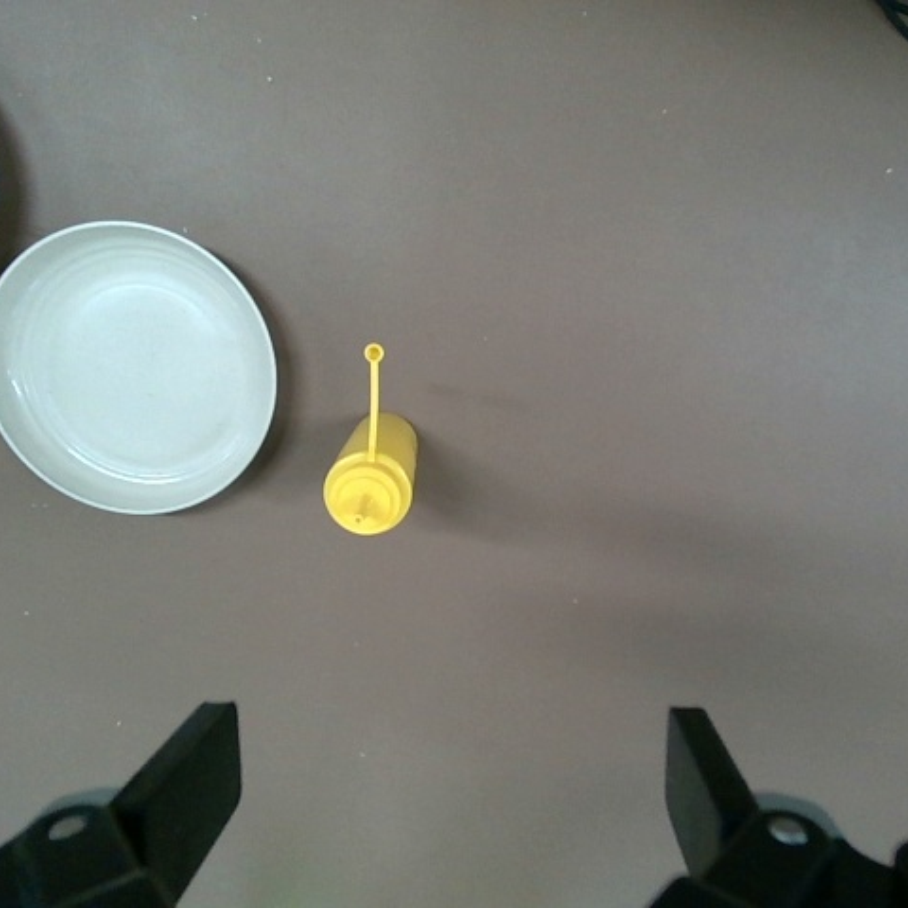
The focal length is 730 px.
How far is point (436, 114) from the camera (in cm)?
49.1
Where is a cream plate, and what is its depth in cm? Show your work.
Pixel: (127, 364)
Edges: (83, 499), (171, 234)
Apparent size = √((171 - 83)² + (499 - 234)²) = 279 px
Actual size ≈ 19.7 cm
Depth = focal length · actual size / apparent size = 730 · 19.7 / 279 = 51.5 cm
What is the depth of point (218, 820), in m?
0.141
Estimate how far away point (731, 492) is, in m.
0.557
